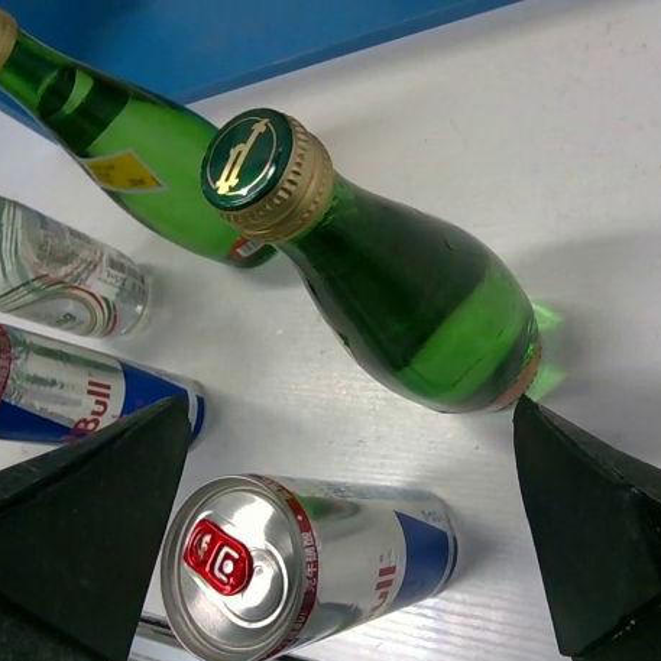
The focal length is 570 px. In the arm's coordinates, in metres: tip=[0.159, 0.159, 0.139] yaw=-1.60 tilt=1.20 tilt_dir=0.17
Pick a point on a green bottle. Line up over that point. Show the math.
Green bottle: at (423, 304)
Spot straight below the gripper: (493, 455)
Offset right in the picture ≈ 0.014 m (as if seen from straight overhead; perspective puts the point's pixel left of the landing spot)
Offset up in the picture ≈ 0.034 m
Picture right, in the arm's axes = (cos(yaw), sin(yaw)) = (cos(-1.60), sin(-1.60)) = (-0.029, -1.000)
Picture up, in the arm's axes = (-sin(yaw), cos(yaw)) = (1.000, -0.029)
Move = offset right * picture right + offset up * picture up = 0.014 * (-0.029, -1.000) + 0.034 * (1.000, -0.029) = (0.034, -0.015) m
Target = tip + move = (0.159, 0.159) + (0.034, -0.015) = (0.193, 0.144) m
Distance to move = sqrt(0.034^2 + (-0.015)^2) = 0.037 m
Lined up to begin with (within 0.02 m)? 0.037 >= 0.02, so no
